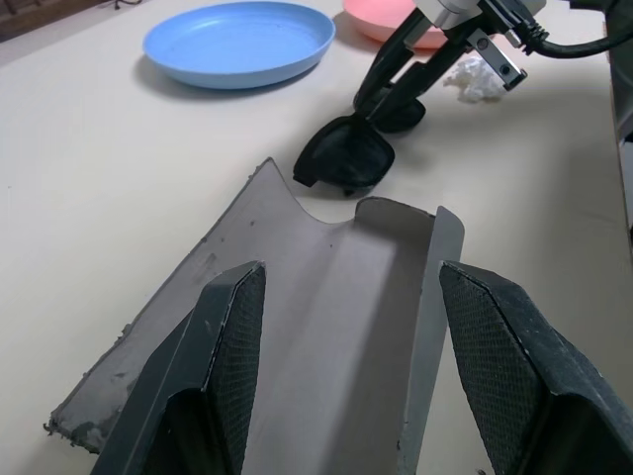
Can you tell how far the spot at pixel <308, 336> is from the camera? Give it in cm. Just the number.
18.2
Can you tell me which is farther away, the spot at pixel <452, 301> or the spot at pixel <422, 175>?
spot at pixel <422, 175>
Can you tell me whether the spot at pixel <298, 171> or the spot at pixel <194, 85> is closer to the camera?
spot at pixel <298, 171>
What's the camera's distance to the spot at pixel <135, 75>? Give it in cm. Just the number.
38.2
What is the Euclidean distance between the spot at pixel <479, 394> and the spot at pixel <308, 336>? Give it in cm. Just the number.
11.0
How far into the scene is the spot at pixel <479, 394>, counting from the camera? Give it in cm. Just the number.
7.9
